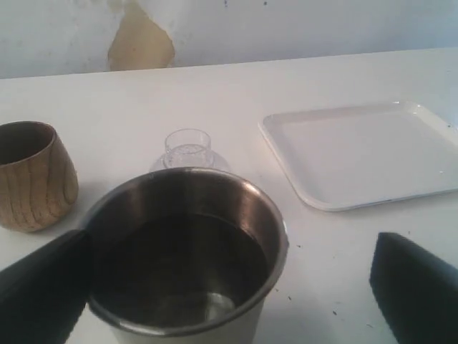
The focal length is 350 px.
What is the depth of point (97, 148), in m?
0.408
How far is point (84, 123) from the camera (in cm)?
45.3
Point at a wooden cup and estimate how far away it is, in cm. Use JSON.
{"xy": [32, 175], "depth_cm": 27.4}
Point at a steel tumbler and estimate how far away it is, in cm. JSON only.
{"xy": [187, 259], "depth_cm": 19.4}
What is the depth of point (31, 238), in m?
0.295
